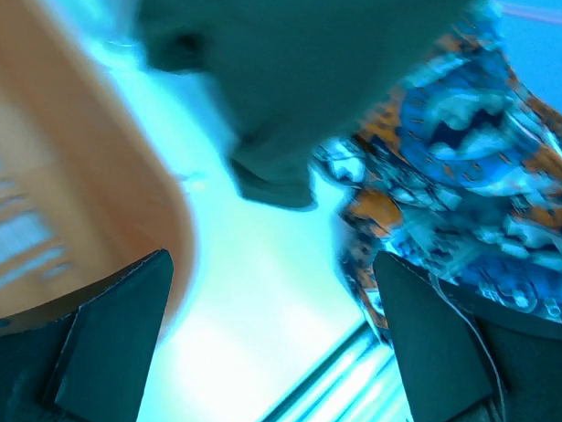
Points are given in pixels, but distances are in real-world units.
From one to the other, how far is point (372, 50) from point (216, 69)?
183mm

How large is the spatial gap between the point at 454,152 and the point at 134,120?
316 mm

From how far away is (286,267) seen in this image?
418 mm

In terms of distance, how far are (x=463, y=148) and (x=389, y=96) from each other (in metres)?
0.147

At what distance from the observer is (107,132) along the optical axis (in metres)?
0.253

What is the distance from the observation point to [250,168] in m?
0.398

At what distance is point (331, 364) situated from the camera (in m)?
0.400

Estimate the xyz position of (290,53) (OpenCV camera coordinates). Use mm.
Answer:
(7, -130, 294)

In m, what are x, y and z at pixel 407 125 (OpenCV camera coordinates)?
(0.139, -0.094, 0.393)

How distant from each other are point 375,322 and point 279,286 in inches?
5.22

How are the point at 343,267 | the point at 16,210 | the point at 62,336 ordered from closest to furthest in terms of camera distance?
the point at 62,336 → the point at 16,210 → the point at 343,267

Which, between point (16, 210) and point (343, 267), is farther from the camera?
point (343, 267)

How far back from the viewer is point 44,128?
33.0cm

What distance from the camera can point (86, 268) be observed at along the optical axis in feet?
1.020

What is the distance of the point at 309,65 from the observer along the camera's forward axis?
0.288 metres

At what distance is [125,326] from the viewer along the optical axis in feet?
0.338

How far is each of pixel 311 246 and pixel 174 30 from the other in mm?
284

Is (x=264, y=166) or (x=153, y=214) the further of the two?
(x=264, y=166)

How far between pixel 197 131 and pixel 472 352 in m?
0.395

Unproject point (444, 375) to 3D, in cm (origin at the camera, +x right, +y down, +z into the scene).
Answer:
(4.1, 4.2, 8.9)

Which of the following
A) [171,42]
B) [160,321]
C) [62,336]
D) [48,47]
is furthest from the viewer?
[171,42]

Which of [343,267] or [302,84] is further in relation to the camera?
[343,267]

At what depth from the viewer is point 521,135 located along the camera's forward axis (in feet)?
1.078
